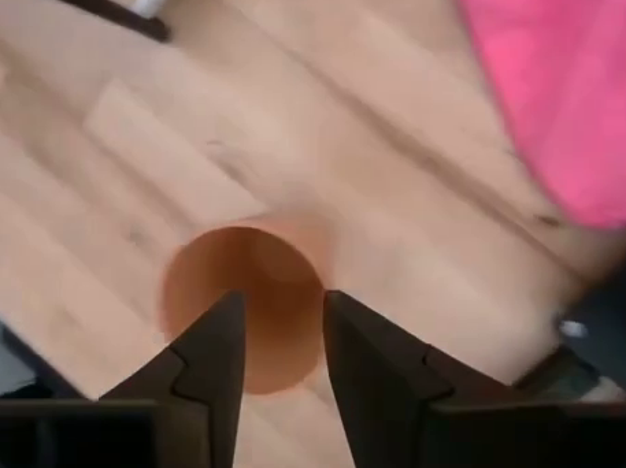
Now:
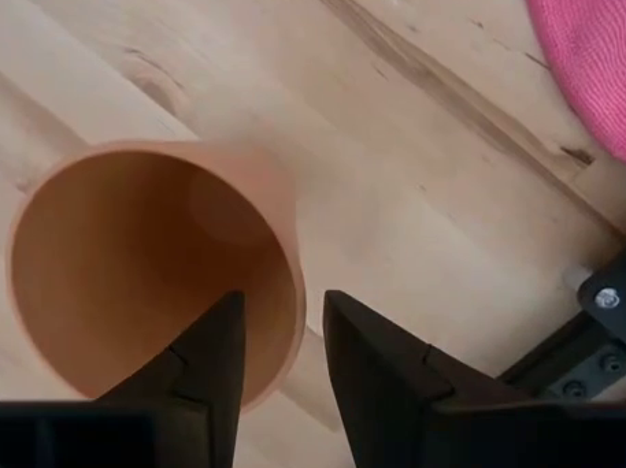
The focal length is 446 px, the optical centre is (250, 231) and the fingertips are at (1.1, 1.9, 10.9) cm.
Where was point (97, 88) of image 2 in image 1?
[191, 169]
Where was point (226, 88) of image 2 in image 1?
[284, 170]
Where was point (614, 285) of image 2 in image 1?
[583, 320]
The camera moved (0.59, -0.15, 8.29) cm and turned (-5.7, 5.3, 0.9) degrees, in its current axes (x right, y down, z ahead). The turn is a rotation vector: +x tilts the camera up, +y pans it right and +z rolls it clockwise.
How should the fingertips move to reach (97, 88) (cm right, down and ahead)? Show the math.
Match in image 1: (191, 169)
Lens distortion: small
Without the rotation = (191, 169) rotated by (5.7, -5.3, -0.9) degrees = (145, 123)
Disparity in x = 145 - 97 = 48 px
Pixels from centre = 145 - 250 = -105 px
Depth = (focal length * move right - pixels from centre * move ahead) / disparity = (446 * 0.59 - (-105) * 8.29) / 48 = (263.14 - (-870.45)) / 48 = 1133.59 / 48 = 23.6 cm
Right of the camera = (x - centre x) * depth / focal length = (97 - 250) * 23.6 / 446 = -8.1 cm
Down from the camera = (y - centre y) * depth / focal length = (88 - 231) * 23.6 / 446 = -7.6 cm
From the fingertips = (right, down, depth) - fingertips = (-8.1, -7.6, 23.6) - (1.1, 1.9, 10.9) = (-9.2, -9.5, 12.7) cm
Is that point where the fingertips would close? no
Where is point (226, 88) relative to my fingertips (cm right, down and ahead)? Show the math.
Match in image 1: (284, 170)
Lens distortion: small
Without the rotation = (284, 170) rotated by (5.7, -5.3, -0.9) degrees = (242, 124)
Disparity in y = 124 - 88 = 36 px
Pixels from centre = 124 - 231 = -107 px
Depth = (focal length * move down - pixels from centre * move ahead) / disparity = (446 * (-0.15) - (-107) * 8.29) / 36 = (-66.9 - (-887.03)) / 36 = 820.13 / 36 = 22.8 cm
Right of the camera = (x - centre x) * depth / focal length = (226 - 250) * 22.8 / 446 = -1.2 cm
Down from the camera = (y - centre y) * depth / focal length = (88 - 231) * 22.8 / 446 = -7.3 cm
From the fingertips = (right, down, depth) - fingertips = (-1.2, -7.3, 22.8) - (1.1, 1.9, 10.9) = (-2.3, -9.2, 11.9) cm
Is that point where the fingertips would close? no
